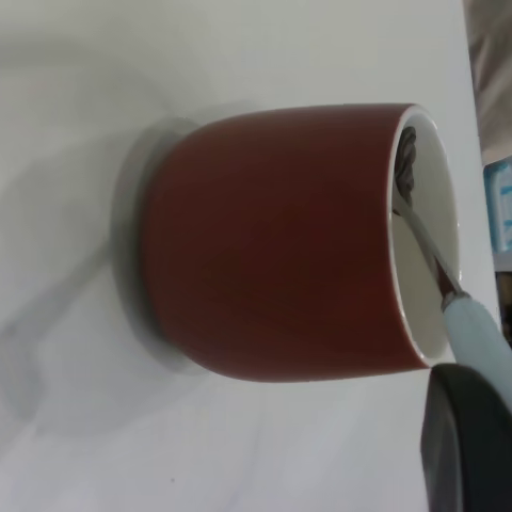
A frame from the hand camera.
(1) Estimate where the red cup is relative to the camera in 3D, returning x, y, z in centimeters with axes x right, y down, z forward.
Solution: 0.8, 0.4, 18.3
